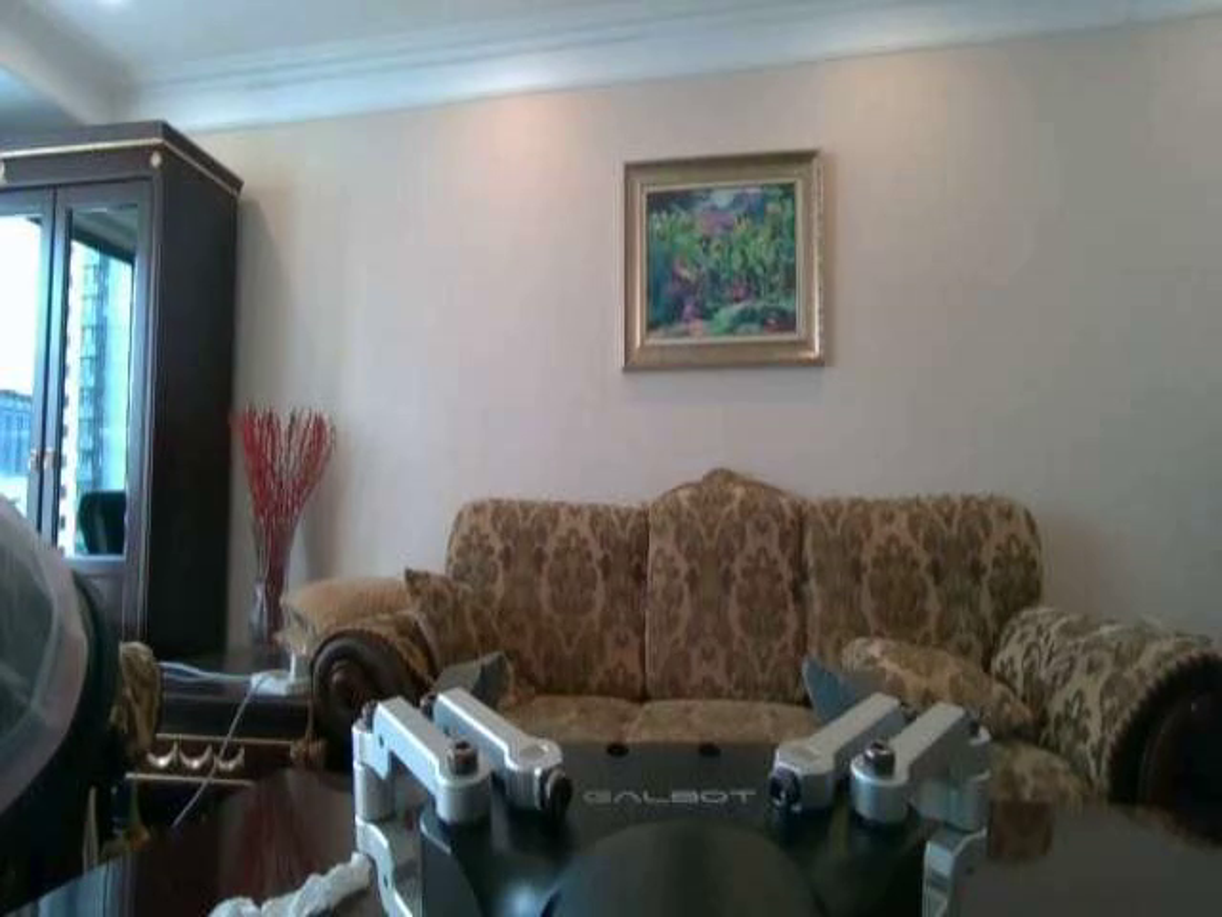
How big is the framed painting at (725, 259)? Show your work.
Physical size ≈ 77.6 cm
Edge pixels: (625, 262), (822, 258)
Size in the image = √((822 − 625)² + (262 − 258)²) = 197 px
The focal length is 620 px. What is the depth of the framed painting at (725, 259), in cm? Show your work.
Distance from the camera = focal length × physical size / size in the image = 620 × 77.6 / 197 = 244.2 cm
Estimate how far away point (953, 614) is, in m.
1.949
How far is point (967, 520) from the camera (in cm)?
201.2
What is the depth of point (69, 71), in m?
2.801
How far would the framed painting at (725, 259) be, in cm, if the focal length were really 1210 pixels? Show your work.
Distance from the camera = focal length × physical size / size in the image = 1210 × 77.6 / 197 = 476.6 cm
